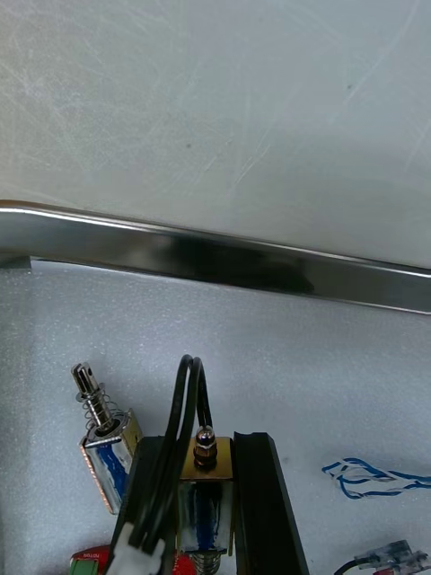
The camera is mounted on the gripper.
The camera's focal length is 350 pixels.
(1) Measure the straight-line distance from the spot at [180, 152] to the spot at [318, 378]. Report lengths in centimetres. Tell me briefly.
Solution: Roughly 9.0 cm in a straight line.
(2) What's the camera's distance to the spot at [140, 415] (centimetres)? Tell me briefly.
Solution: It's about 12.6 cm away.
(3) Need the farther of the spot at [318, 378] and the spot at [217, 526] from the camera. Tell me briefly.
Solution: The spot at [318, 378] is more distant.
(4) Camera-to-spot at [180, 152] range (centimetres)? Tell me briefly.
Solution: 10.5 cm, roughly.
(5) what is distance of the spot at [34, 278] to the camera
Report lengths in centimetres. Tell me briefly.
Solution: 10.9 cm from the camera.
